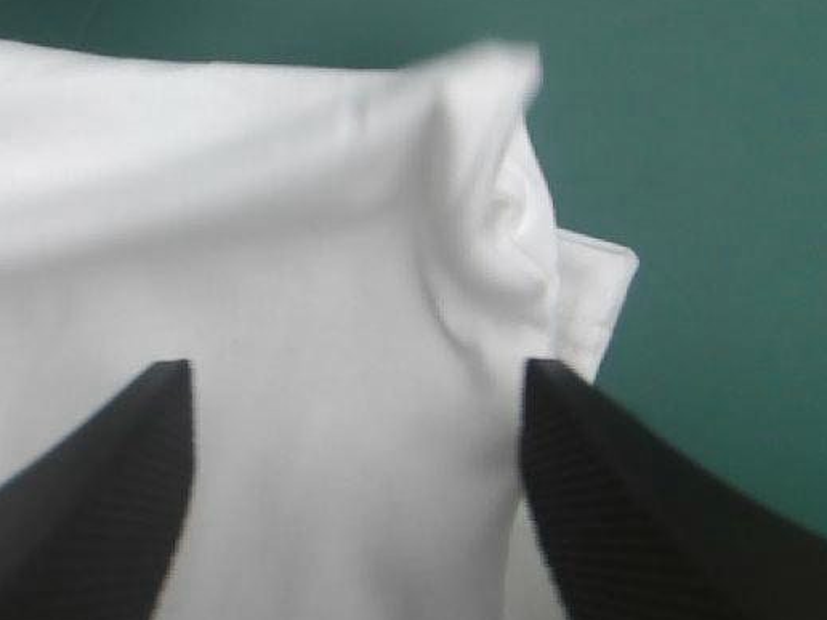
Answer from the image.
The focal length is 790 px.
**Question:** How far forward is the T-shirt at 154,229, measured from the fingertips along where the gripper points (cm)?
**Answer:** roughly 4.7 centimeters

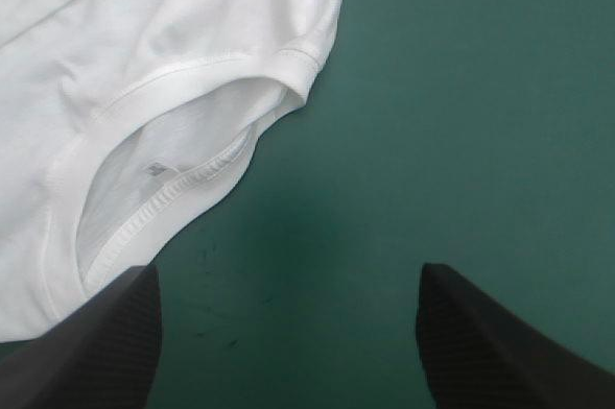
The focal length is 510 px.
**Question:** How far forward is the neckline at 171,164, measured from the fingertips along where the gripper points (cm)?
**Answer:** roughly 17.8 centimeters

